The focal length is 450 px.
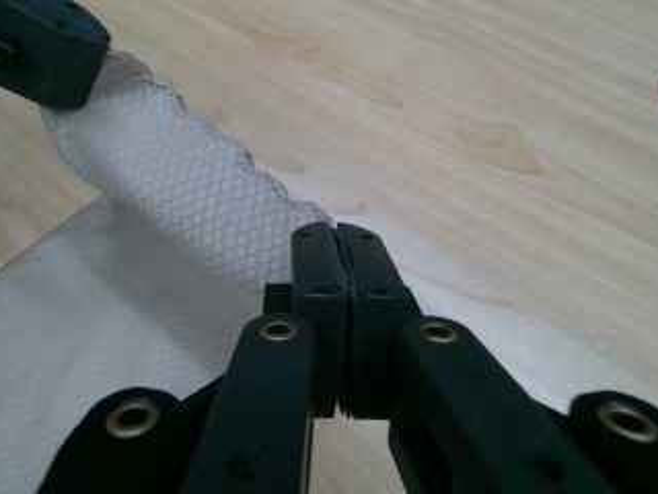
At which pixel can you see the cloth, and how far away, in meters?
(169, 186), 0.113 meters

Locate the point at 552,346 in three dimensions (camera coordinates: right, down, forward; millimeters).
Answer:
(76, 34, 160)

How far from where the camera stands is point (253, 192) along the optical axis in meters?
0.115

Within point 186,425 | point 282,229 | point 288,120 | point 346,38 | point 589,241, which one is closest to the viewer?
point 186,425

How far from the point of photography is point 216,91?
0.714 feet

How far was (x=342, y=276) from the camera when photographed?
0.281ft

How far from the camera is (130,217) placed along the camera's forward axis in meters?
0.180

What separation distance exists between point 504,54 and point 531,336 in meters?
0.147

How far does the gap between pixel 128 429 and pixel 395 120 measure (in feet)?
0.601

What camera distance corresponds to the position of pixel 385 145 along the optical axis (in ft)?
0.662

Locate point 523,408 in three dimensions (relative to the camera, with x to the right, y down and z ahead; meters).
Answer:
(0.024, 0.020, 0.058)

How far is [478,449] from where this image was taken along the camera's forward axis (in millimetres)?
51

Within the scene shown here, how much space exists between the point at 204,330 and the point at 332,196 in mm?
75

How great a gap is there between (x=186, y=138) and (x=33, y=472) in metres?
0.116

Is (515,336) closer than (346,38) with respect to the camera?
Yes

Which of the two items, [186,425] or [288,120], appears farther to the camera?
[288,120]

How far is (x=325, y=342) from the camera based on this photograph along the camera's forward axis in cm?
7.9

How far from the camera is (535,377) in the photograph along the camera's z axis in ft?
0.506
